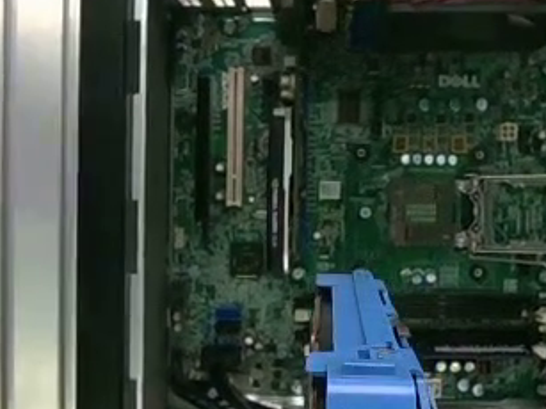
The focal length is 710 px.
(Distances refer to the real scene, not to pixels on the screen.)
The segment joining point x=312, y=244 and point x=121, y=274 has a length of 173mm.
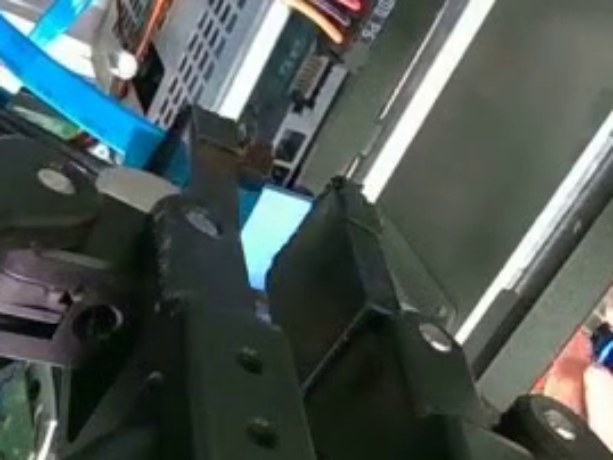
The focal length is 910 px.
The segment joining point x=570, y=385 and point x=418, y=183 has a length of 223mm.
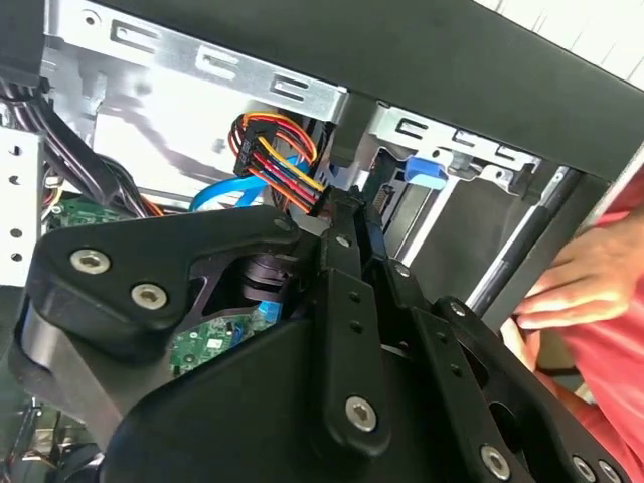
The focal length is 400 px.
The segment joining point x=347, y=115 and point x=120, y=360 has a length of 101mm.
